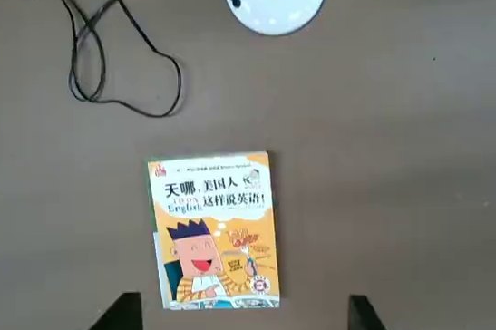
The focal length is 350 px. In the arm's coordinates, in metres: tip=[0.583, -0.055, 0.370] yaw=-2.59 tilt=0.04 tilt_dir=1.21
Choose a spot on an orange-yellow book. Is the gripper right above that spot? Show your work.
Orange-yellow book: at (214, 238)
Where the gripper would land: (273, 180)
Gap right in the picture ≈ -0.088 m
Gap up in the picture ≈ -0.087 m
Picture right, in the arm's axes = (cos(yaw), sin(yaw)) = (cos(-2.59), sin(-2.59)) = (-0.852, -0.524)
Picture up, in the arm's axes = (-sin(yaw), cos(yaw)) = (0.524, -0.852)
Move = gap right · picture right + gap up · picture up = -0.088 · (-0.852, -0.524) + (-0.087) · (0.524, -0.852) = (0.029, 0.120) m
Goal = tip + move = (0.583, -0.055) + (0.029, 0.120) = (0.612, 0.065) m
Distance to move = √(0.029² + 0.120²) = 0.123 m
Lined up (within 0.02 m)? 0.123 ≥ 0.02, so no
